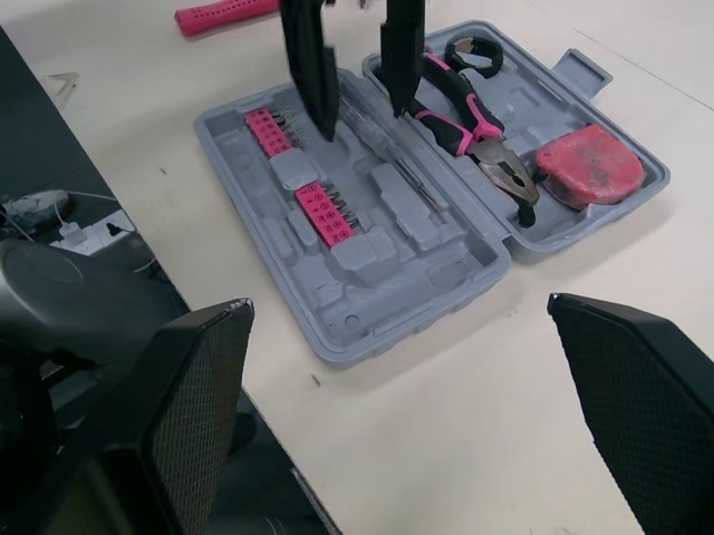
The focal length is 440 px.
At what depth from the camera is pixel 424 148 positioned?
287 millimetres

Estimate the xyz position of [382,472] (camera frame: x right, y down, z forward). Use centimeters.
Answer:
(1.1, 9.6, 20.8)

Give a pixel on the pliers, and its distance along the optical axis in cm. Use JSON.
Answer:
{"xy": [469, 117], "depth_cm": 30.4}

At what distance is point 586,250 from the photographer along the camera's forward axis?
10.73 inches

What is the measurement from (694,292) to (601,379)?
0.772 ft

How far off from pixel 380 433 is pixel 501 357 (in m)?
0.077

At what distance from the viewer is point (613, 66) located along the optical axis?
376 millimetres

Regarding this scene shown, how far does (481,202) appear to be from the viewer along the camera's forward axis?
0.879ft

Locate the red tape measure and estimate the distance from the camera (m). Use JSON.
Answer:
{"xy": [586, 164], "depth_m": 0.276}

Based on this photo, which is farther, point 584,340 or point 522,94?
point 522,94

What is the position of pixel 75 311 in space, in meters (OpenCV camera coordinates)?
(-0.216, 0.032, 0.333)

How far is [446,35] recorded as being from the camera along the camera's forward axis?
350mm

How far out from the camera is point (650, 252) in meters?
0.273

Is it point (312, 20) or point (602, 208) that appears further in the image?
point (602, 208)

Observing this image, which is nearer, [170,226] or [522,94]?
[170,226]

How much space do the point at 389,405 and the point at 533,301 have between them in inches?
4.10

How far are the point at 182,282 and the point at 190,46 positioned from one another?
9.52 inches

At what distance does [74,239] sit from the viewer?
0.988 metres

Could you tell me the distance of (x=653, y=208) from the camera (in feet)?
0.955
